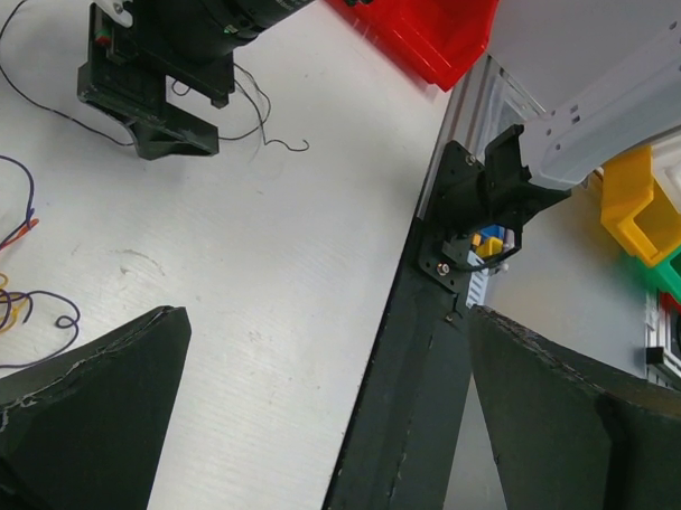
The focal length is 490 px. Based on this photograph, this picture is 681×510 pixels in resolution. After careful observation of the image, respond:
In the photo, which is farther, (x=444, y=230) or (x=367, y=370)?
(x=444, y=230)

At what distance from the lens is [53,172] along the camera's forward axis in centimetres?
34.8

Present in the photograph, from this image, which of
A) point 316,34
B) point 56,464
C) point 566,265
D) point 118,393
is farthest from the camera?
point 566,265

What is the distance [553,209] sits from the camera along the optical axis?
2.421 ft

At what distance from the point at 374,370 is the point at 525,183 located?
23.1 centimetres

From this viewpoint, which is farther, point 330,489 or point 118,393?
point 330,489

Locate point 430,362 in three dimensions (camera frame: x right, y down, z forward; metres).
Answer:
(0.095, 0.114, 0.515)

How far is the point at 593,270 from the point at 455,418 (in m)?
0.397

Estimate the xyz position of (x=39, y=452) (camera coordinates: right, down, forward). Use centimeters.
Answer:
(-4.7, 3.1, 7.4)

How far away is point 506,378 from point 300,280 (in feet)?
1.111

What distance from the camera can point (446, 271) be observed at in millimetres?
551

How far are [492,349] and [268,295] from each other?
31.5 cm

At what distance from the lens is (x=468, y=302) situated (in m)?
0.575

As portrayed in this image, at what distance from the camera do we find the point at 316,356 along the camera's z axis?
0.436 m

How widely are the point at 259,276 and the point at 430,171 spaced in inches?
10.92

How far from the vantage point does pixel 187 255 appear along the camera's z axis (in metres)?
0.391

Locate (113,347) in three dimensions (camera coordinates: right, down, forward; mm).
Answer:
(-49, 20, 103)

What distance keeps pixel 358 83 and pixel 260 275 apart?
0.269 meters

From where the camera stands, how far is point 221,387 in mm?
380

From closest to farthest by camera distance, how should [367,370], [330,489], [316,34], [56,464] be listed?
[56,464] < [330,489] < [367,370] < [316,34]

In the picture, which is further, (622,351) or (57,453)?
(622,351)

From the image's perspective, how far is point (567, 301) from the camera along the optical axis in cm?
69.9

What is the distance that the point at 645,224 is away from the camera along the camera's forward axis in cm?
81.3
